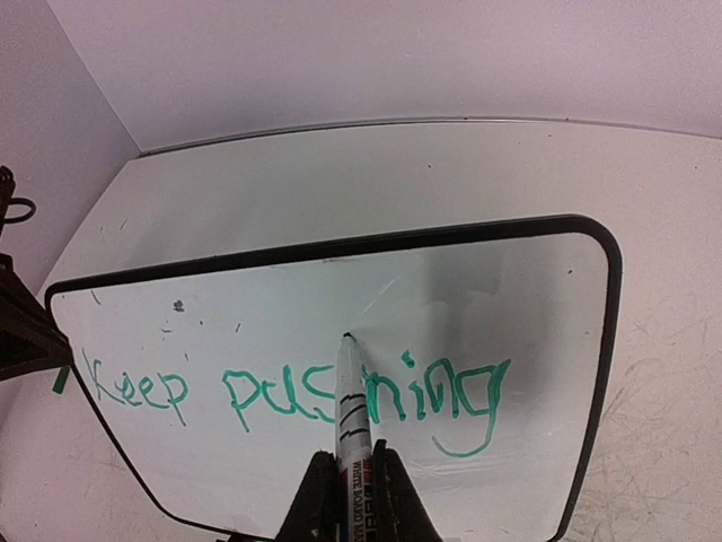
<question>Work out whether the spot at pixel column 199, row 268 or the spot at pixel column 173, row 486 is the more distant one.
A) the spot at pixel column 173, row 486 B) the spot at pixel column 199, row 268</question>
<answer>A</answer>
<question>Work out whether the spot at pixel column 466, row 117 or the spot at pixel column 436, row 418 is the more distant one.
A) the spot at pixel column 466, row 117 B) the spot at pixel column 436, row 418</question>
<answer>A</answer>
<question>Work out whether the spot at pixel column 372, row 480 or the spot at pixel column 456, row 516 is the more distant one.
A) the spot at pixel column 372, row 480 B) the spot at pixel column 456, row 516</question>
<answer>B</answer>
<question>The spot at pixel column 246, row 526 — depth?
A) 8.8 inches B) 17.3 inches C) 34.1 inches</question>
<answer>A</answer>
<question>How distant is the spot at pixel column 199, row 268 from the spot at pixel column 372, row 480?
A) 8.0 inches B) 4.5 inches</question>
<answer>B</answer>
